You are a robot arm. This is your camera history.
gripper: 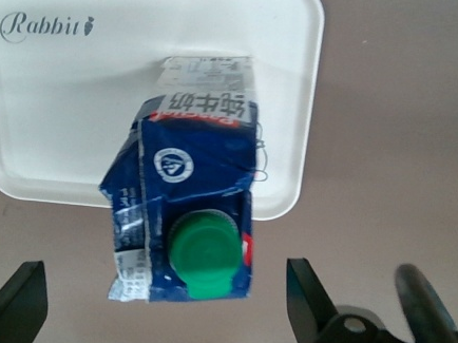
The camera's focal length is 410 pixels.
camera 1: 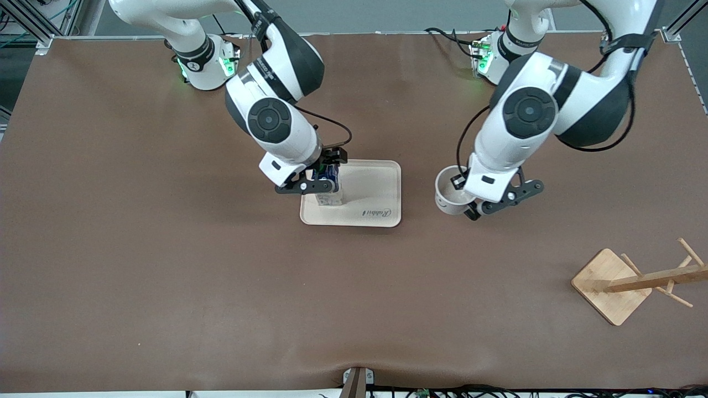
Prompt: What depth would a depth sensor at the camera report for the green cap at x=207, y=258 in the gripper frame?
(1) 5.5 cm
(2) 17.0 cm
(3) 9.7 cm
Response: (2) 17.0 cm

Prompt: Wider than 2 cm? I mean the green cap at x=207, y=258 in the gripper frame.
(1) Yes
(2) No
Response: (1) Yes

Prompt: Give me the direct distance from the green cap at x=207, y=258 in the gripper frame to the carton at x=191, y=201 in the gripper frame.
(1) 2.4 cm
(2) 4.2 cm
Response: (1) 2.4 cm

